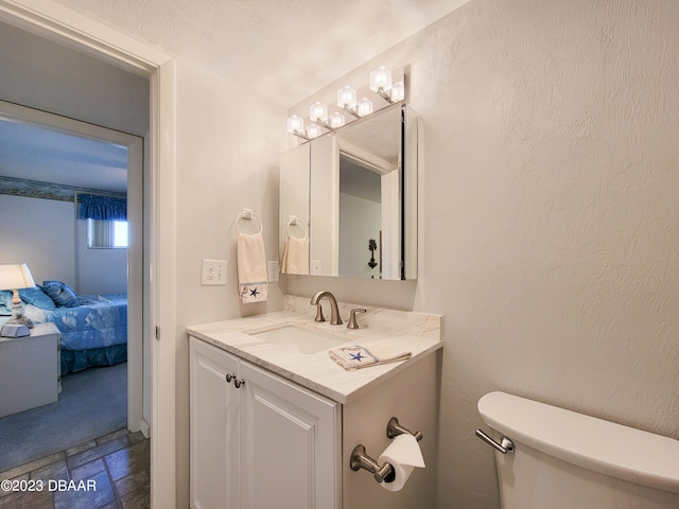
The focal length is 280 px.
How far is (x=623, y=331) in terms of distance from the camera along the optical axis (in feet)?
2.51

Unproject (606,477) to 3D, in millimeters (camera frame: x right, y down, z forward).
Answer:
(575, 481, 609)

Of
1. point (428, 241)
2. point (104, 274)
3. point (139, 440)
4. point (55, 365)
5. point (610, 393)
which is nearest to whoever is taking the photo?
point (610, 393)

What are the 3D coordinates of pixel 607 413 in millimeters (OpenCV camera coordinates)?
(742, 439, 783)

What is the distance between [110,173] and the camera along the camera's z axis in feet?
12.8

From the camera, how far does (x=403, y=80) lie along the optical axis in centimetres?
121

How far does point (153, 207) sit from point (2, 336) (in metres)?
2.24

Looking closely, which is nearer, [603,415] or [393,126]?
[603,415]

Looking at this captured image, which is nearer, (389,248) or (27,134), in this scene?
(389,248)

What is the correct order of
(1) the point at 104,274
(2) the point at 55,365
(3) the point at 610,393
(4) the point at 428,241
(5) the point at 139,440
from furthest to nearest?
(1) the point at 104,274 > (2) the point at 55,365 > (5) the point at 139,440 > (4) the point at 428,241 > (3) the point at 610,393

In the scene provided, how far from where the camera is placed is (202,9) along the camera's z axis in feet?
3.50

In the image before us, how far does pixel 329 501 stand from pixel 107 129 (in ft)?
8.24

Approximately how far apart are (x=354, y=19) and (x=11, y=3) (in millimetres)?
1133

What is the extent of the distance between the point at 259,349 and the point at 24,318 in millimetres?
2914

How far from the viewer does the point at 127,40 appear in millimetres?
1125

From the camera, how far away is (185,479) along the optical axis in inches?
49.3

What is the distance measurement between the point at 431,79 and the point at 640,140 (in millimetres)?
709

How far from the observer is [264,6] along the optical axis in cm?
106

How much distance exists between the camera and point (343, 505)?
679 millimetres

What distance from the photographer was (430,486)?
3.57 feet

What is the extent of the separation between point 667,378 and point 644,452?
0.21m

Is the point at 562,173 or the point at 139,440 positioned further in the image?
the point at 139,440

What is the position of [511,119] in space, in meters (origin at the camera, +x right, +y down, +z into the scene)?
(0.58, -0.45, 0.95)
